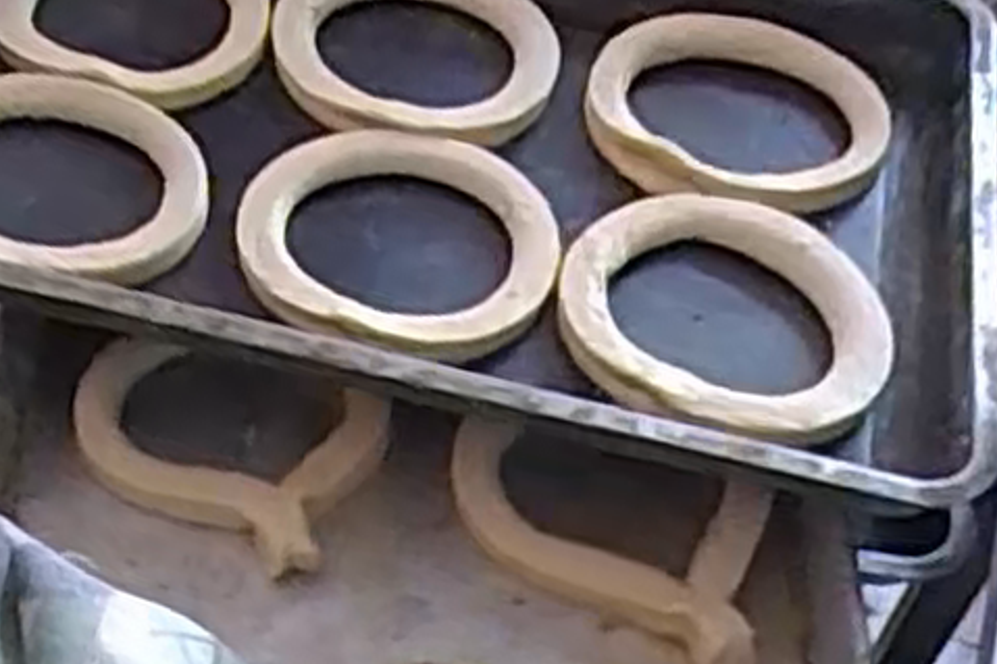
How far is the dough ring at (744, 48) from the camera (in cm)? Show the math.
Edge pixels: (585, 90), (892, 131)
Actual size ≈ 19.2 cm
Apparent size = √((892 − 585)² + (131 − 90)²) = 310 px
Focal length ≈ 1570 px
Depth = focal length × actual size ÷ apparent size = 1570 × 19.2 ÷ 310 = 97.2 cm
